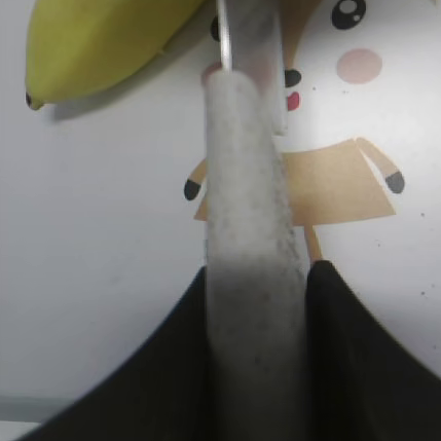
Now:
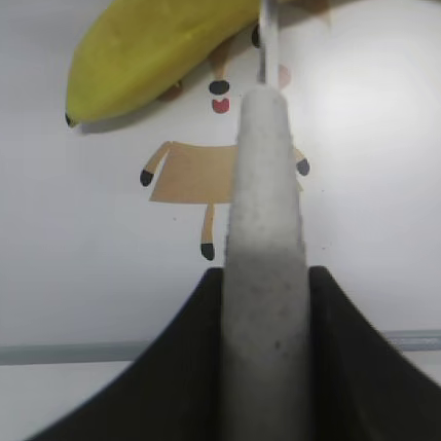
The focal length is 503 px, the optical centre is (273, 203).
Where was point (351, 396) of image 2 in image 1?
on the gripper
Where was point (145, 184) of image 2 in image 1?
[190, 197]
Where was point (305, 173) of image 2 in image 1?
[399, 190]
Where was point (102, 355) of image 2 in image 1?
hidden
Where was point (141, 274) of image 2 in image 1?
hidden
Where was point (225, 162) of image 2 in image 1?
[292, 174]
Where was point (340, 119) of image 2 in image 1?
out of view
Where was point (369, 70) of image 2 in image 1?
out of view
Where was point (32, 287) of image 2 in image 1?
[43, 322]
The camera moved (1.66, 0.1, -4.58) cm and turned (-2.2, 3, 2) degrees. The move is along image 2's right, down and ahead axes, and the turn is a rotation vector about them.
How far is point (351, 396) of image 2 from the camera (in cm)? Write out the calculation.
Same point in image 1: it moves with the camera, so can't triangulate
Depth by eye ≈ 7.0 cm
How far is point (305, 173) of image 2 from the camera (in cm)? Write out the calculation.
Same point in image 1: (399, 190)
Lens distortion: small
Corrected for the turn = (399, 190) rotated by (2.2, -3, -2) degrees = (371, 167)
Parallax in x = 371 − 305 = 66 px
Pixels from centre = 371 − 273 = 98 px
Depth = (focal length × move right − pixels from centre × move ahead) / parallax = (503 × 1.66 − 98 × (-4.58)) / 66 = (834.98 − (-448.84)) / 66 = 1283.82 / 66 = 19.5 cm
